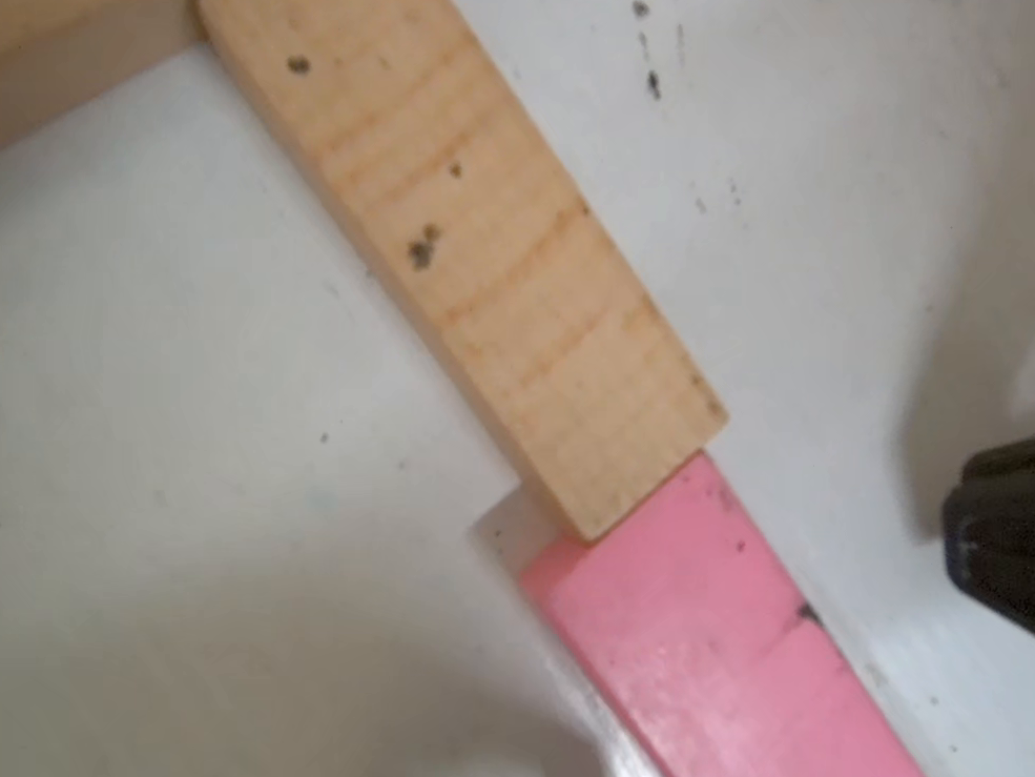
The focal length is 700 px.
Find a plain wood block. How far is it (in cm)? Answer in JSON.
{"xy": [363, 68], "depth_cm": 8.2}
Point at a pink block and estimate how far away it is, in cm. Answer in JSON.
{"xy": [685, 620], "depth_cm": 9.0}
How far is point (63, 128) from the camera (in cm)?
8.3
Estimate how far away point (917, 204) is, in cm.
10.3
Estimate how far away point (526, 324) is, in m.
0.086
